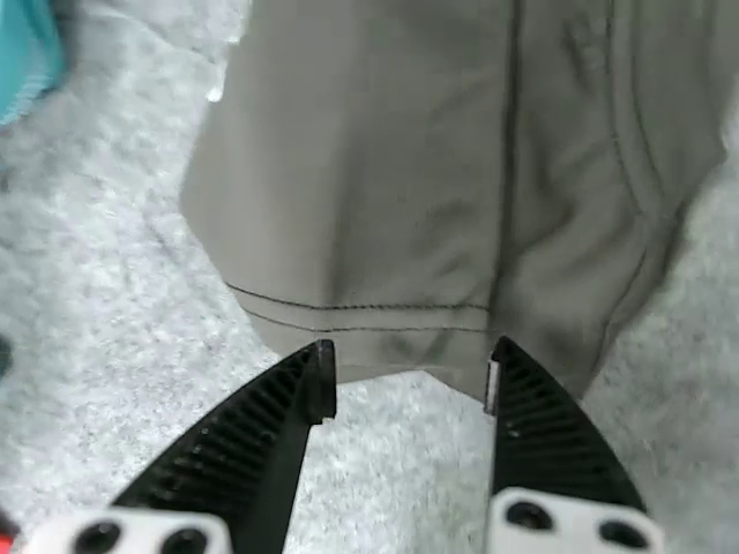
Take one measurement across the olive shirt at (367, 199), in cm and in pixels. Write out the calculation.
Real span: about 16.1 cm
Edge pixels: (181, 199), (692, 199)
Span in the image = 692 - 181 = 511 px
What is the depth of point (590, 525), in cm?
7.3
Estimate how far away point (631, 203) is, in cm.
16.4
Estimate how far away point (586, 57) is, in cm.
15.8
